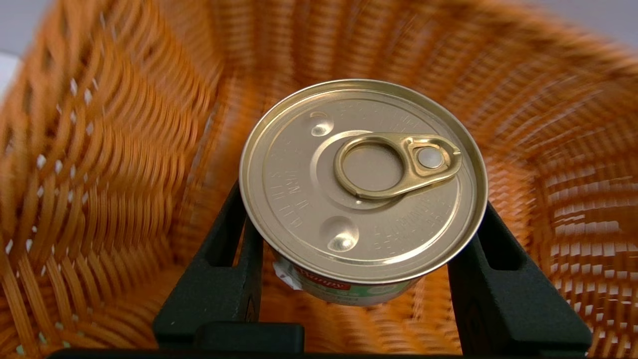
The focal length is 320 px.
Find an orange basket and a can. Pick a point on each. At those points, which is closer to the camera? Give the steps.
Orange basket: pixel (153, 78), depth ~ 16.1 cm
Can: pixel (364, 176), depth ~ 9.4 cm
Comparison: 9.4 < 16.1
Closer: can
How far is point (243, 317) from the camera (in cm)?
7.8
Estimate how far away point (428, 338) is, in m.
0.191
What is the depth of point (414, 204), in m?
0.090
